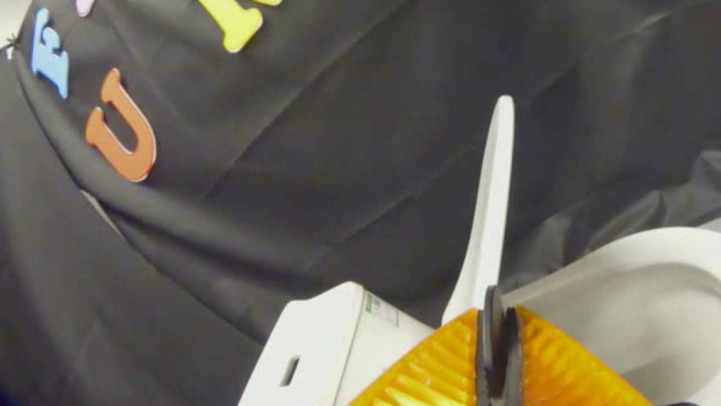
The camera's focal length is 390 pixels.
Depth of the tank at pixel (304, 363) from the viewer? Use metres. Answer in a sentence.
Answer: From the viewpoint of this photo, the tank at pixel (304, 363) is 0.503m away.
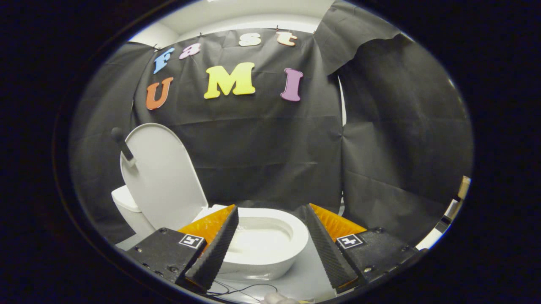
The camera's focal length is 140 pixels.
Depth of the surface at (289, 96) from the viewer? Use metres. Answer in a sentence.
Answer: From the viewpoint of this photo, the surface at (289, 96) is 0.911m away.
